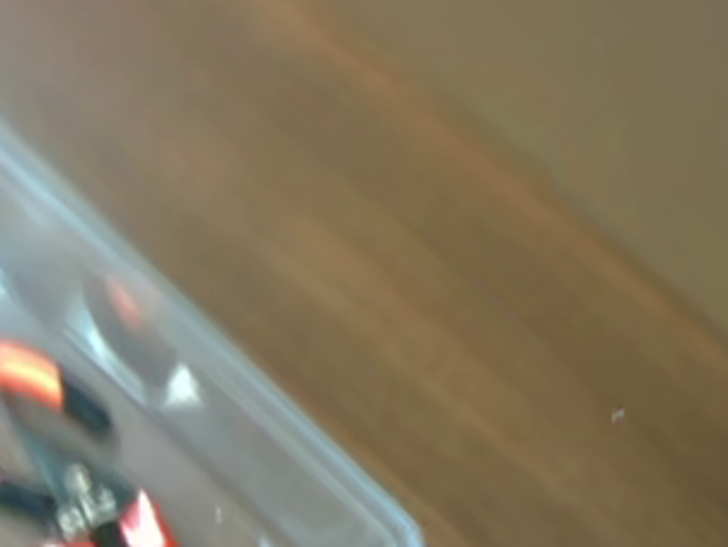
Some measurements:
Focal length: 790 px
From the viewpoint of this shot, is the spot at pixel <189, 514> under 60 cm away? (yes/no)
yes
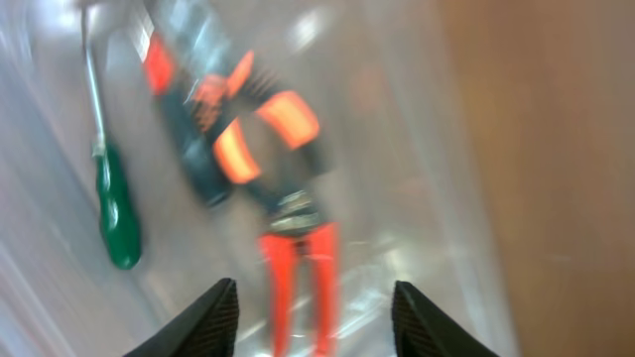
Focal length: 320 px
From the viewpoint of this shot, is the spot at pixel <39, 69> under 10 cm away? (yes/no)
no
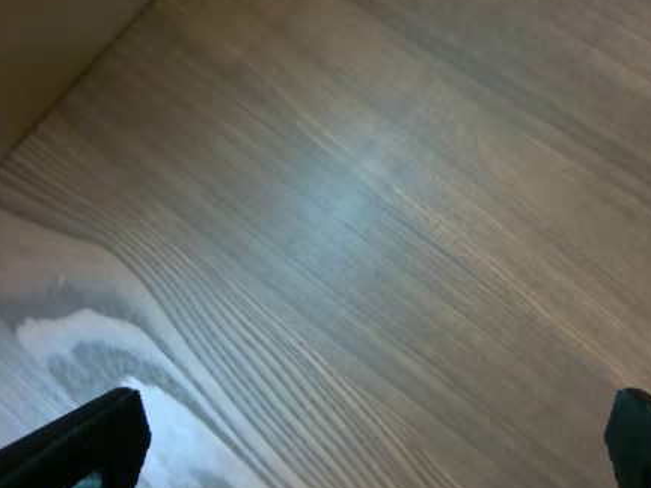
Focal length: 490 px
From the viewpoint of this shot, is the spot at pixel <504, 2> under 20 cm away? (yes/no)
no
